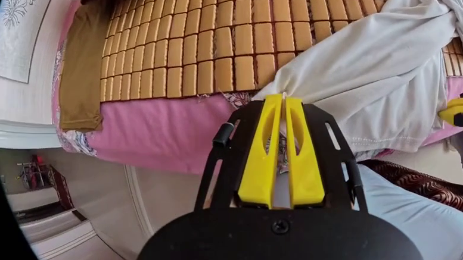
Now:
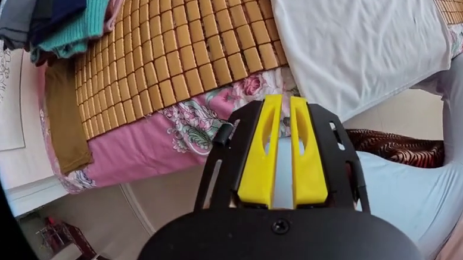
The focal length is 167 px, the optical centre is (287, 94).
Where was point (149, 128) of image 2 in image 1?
[199, 114]
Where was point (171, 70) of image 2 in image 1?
[258, 45]
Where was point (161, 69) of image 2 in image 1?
[242, 39]
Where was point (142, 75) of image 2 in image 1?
[208, 40]
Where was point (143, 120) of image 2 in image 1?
[192, 100]
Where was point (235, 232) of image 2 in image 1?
on the gripper
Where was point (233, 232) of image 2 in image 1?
on the gripper
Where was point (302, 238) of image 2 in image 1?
on the gripper
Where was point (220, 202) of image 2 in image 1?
on the gripper
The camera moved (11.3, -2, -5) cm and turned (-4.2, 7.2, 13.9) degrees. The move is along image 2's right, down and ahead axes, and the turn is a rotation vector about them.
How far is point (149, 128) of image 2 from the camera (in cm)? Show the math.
Same point in image 1: (199, 114)
Lens distortion: too large to triangulate
Depth by eye ~ 22.5 cm
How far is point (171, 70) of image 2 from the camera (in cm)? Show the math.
Same point in image 1: (258, 45)
Lens distortion: too large to triangulate
Depth by eye ~ 22.8 cm
